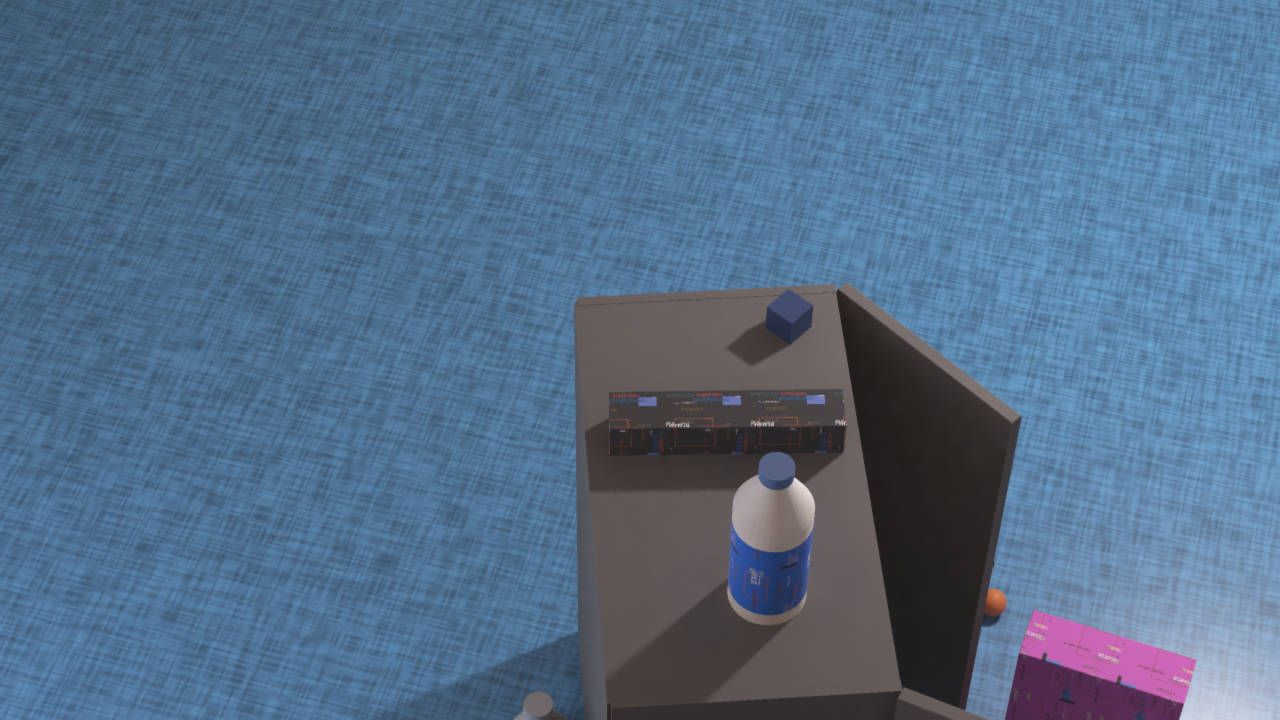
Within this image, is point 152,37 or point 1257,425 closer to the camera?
point 1257,425

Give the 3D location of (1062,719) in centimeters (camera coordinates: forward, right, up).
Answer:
(277.4, 43.5, -37.0)

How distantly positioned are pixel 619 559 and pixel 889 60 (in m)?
1.392

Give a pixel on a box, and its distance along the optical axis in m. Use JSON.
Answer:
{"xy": [727, 422], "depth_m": 2.425}

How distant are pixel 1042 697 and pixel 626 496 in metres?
0.587

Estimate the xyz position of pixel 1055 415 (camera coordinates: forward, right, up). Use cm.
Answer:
(320.7, 49.5, -6.6)

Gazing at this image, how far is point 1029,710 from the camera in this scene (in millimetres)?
2784

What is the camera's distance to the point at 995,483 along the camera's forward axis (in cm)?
255.5

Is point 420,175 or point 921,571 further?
point 420,175

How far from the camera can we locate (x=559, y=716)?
276.3 centimetres

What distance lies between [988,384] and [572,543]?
551 millimetres

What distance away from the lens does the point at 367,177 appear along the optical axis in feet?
11.303

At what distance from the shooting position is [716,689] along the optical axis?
7.512 ft

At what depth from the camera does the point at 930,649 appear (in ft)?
9.276

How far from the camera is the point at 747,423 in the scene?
7.956 ft

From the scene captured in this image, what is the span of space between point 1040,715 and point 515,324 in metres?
0.863

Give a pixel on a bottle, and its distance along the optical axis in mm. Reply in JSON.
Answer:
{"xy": [770, 543], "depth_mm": 2240}

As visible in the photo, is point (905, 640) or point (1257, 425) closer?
point (905, 640)

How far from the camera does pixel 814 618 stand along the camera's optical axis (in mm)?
2337
